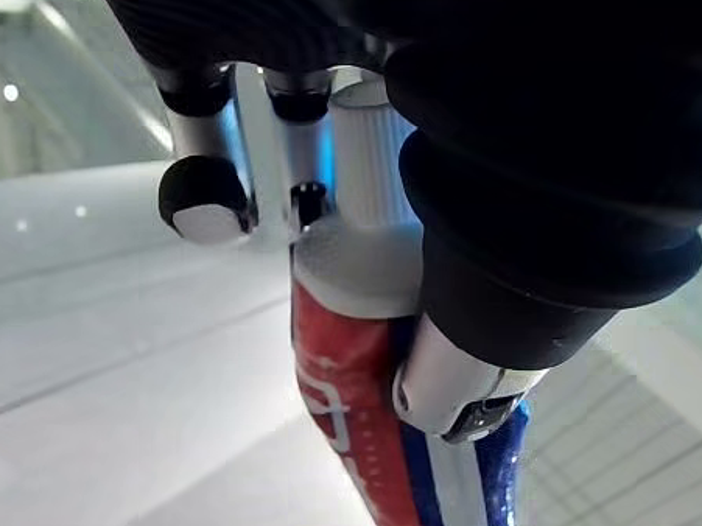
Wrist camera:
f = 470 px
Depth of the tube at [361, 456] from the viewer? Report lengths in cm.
13.0cm.
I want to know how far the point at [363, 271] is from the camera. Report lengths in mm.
103mm.
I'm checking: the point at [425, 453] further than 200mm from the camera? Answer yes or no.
No.
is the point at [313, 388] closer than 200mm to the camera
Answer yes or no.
Yes.
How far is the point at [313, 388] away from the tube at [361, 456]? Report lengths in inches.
1.0in.
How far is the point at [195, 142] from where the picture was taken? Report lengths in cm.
12.4cm.
